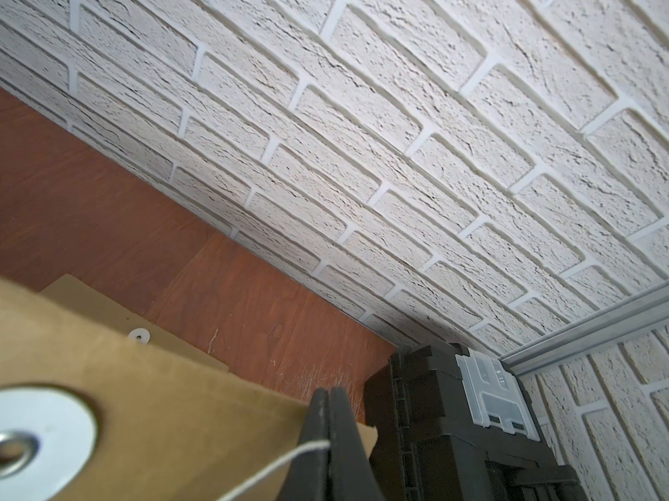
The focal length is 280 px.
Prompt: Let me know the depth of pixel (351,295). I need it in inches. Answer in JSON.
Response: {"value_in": 21.6}

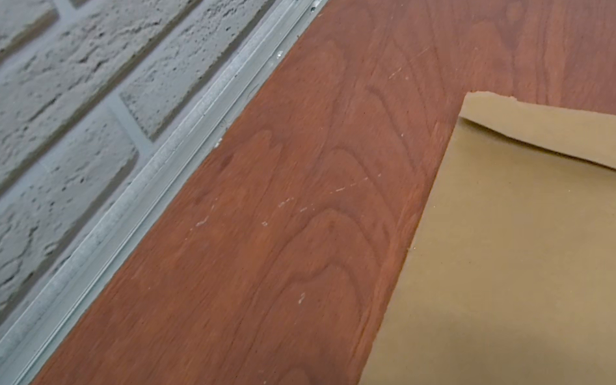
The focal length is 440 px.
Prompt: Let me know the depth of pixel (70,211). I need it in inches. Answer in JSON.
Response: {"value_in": 10.9}

